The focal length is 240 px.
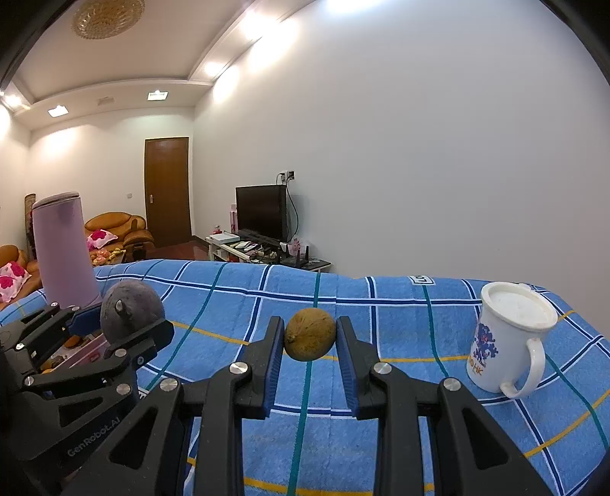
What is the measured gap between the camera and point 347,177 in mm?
1391

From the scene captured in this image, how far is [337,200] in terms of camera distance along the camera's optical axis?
1.492 meters

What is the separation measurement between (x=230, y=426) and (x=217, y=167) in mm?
3284

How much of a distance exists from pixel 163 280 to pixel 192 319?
114mm

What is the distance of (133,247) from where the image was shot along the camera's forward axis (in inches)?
104.06

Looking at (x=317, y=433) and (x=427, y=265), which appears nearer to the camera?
(x=317, y=433)

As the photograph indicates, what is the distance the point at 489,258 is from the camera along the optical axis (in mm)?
860

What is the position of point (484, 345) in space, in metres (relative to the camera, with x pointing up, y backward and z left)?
(-0.082, -0.172, -0.176)

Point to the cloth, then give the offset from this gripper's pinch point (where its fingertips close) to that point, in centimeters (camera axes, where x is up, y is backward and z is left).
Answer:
(343, 445), offset (-10.6, -1.1, -2.7)

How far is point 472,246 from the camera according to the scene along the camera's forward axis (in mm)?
919

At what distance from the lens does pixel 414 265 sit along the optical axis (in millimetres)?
1179

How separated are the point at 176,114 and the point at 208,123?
1.191 metres

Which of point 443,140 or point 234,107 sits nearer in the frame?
point 443,140

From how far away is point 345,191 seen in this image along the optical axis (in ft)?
4.686

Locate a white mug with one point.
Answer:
(507, 336)

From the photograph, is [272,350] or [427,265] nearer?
[272,350]

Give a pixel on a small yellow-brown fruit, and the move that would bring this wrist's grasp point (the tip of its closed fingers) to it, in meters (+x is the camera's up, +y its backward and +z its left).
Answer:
(310,340), offset (0.000, 0.022, 0.000)

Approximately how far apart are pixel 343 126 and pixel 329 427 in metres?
1.553

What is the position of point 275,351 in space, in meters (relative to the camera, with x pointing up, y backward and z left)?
(-0.037, -0.091, 0.013)

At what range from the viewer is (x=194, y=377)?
20.6 cm
